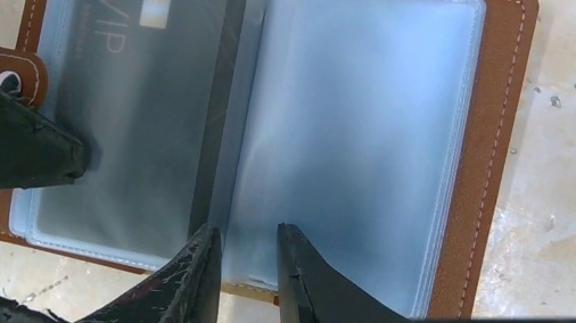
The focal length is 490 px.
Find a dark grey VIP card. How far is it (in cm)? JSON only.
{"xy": [154, 36], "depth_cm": 15.6}
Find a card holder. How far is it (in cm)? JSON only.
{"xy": [414, 268], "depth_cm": 14.8}
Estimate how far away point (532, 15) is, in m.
0.142
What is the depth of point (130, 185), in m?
0.160
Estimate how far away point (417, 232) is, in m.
0.148
